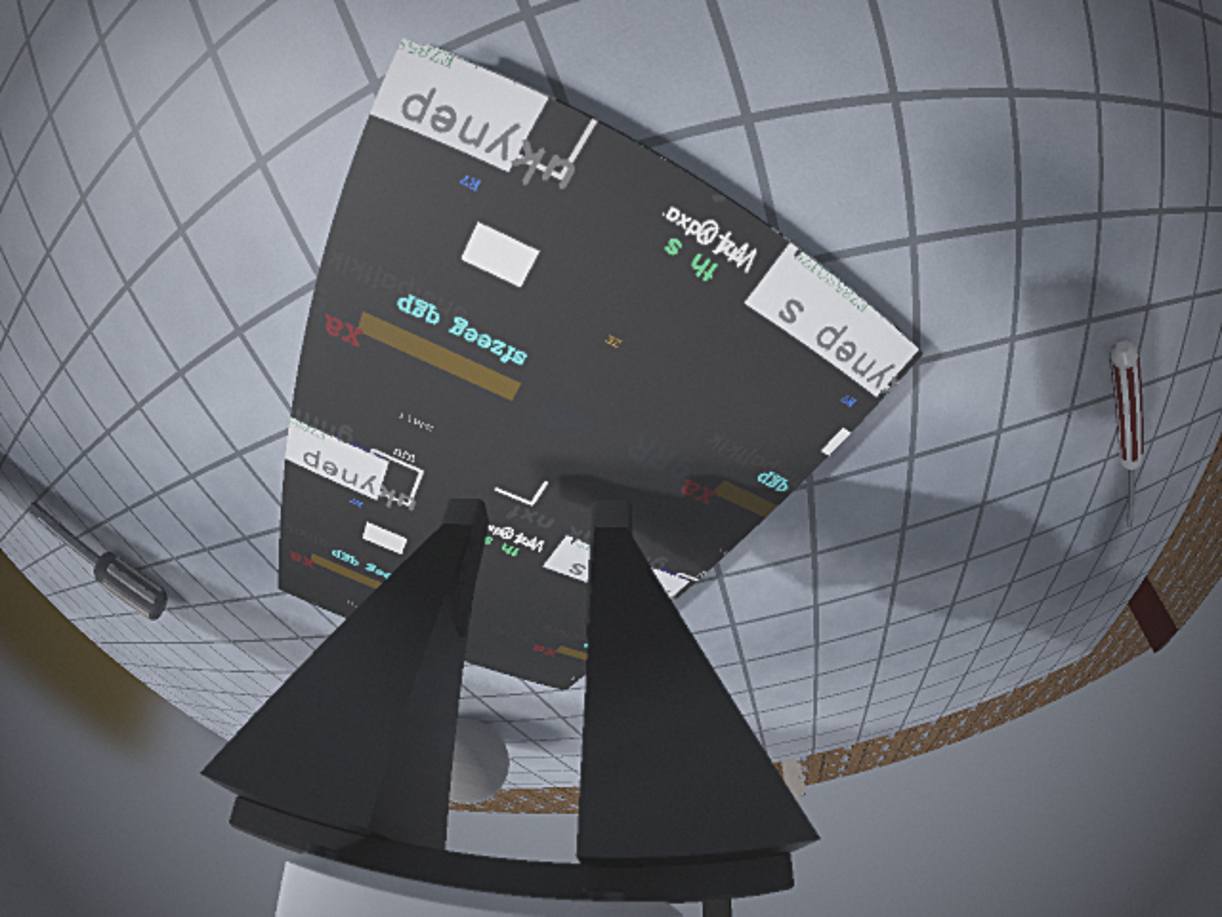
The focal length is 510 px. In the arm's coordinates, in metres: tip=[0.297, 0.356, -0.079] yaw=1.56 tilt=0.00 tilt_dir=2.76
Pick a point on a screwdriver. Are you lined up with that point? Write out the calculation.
Screwdriver: pixel (1129, 409)
Going straight down, the gripper lands at: (547, 458)
Error right in the image: about 0.217 m
Error up in the image: about 0.023 m
Image right, in the arm's axes = (cos(yaw), sin(yaw)) = (cos(1.56), sin(1.56)) = (0.011, 1.000)
Image up, in the arm's axes = (-sin(yaw), cos(yaw)) = (-1.000, 0.011)
Move = error right * image right + error up * image up = 0.217 * (0.011, 1.000) + 0.023 * (-1.000, 0.011) = (-0.021, 0.217) m
Goal = tip + move = (0.297, 0.356) + (-0.021, 0.217) = (0.276, 0.573) m
Distance to move = sqrt((-0.021)^2 + 0.217^2) = 0.218 m
Lined up (within 0.02 m)? 0.218 >= 0.02, so no
